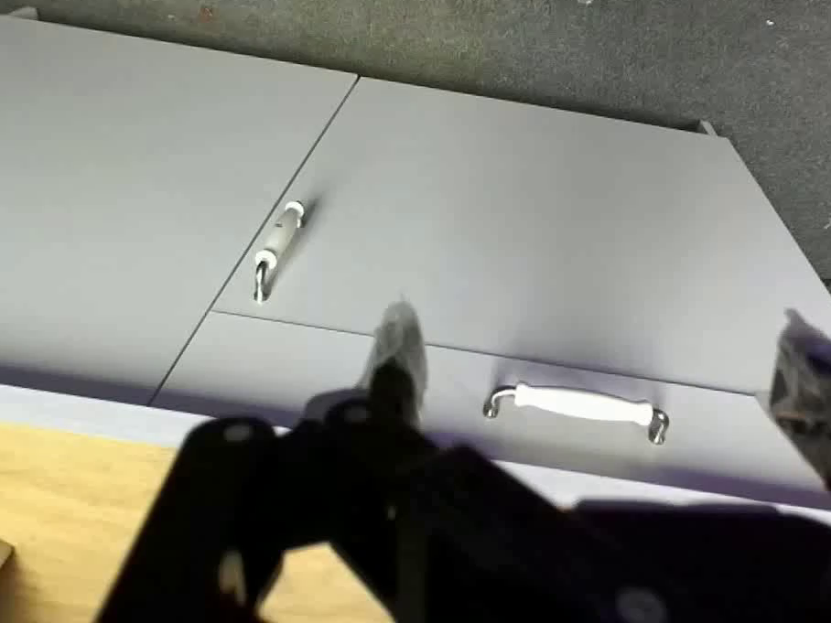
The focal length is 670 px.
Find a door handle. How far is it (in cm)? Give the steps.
Pixel: (582, 404)
Edges: (490, 397), (668, 425)
Apparent size = √((668 - 490)² + (425 - 397)²) = 180 px
Physical size ≈ 12.9 cm
Distance = focal length × physical size / apparent size = 670 × 12.9 / 180 = 48.0 cm
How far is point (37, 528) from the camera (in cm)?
44.0
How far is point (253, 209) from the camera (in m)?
0.637
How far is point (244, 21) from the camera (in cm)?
102.8
